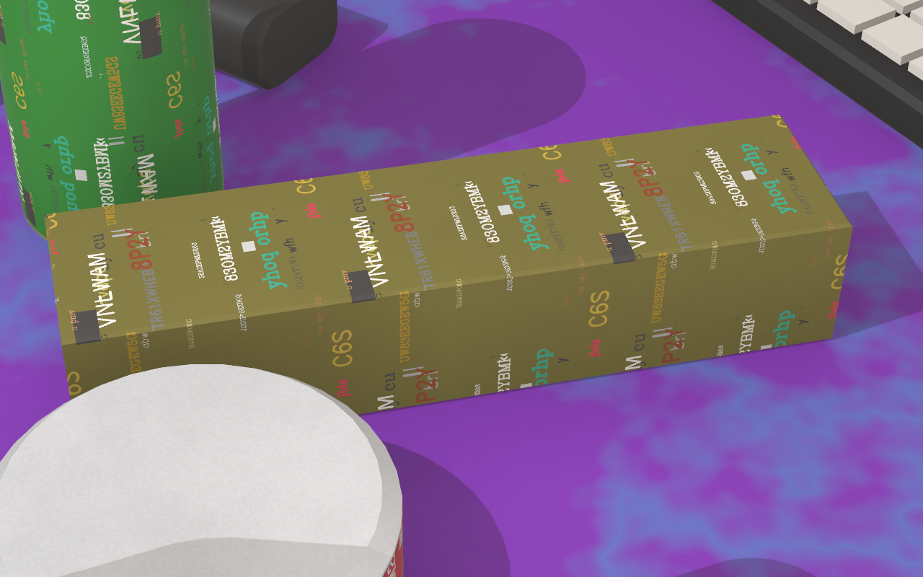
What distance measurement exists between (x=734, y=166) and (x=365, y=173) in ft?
0.294

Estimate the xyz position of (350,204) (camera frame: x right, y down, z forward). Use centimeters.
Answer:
(-2.6, -2.0, 45.2)

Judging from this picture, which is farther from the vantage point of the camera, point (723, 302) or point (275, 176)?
point (275, 176)

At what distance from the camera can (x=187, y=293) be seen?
42.6cm

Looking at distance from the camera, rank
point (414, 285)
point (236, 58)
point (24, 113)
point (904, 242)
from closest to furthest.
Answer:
point (414, 285)
point (24, 113)
point (904, 242)
point (236, 58)

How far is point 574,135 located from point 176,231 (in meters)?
0.139

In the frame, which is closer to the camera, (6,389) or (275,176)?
(6,389)

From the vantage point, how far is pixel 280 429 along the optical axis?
1.300 ft

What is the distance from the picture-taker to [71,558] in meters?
0.369

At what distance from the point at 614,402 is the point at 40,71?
0.157 metres

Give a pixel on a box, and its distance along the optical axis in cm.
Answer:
[464,268], 43.4 cm

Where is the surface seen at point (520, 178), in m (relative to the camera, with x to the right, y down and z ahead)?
(0.014, -0.026, 0.460)

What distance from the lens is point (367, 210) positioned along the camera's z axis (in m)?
0.450

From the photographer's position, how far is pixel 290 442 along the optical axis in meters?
0.393

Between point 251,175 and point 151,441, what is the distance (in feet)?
0.466

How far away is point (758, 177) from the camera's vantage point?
1.516ft

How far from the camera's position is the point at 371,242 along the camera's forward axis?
1.446 ft

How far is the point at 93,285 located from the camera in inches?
16.84
